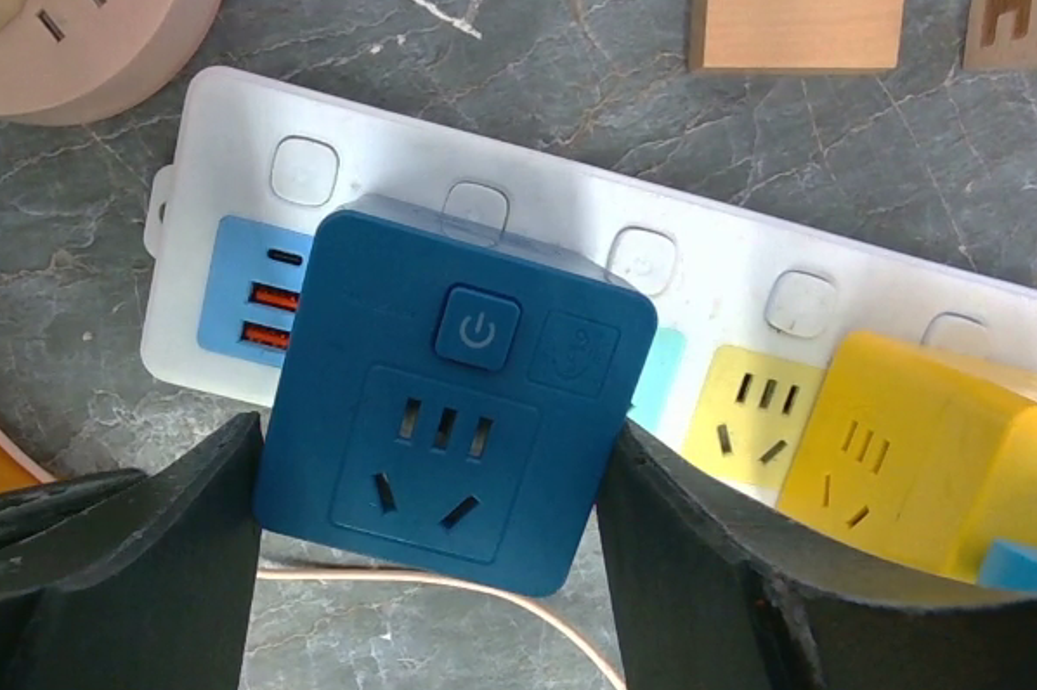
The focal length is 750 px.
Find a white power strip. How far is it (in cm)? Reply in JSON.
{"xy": [760, 285], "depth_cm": 18.2}
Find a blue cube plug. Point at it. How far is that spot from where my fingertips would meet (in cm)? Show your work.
Where the fingertips would meet: at (434, 428), depth ≈ 15.0 cm
Blue cube plug: at (469, 349), depth ≈ 12.3 cm
Forward = object depth - fingertip depth = 12.3 - 15.0 = -2.7 cm
Right of the fingertips ≈ 0.6 cm
Down from the fingertips ≈ -1.6 cm
Straight-line distance = √(forward² + right² + down²) = √((-2.7)² + 0.6² + (-1.6)²) = 3.2 cm
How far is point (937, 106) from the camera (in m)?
0.204
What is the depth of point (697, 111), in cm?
20.4
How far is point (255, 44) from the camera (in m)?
0.199
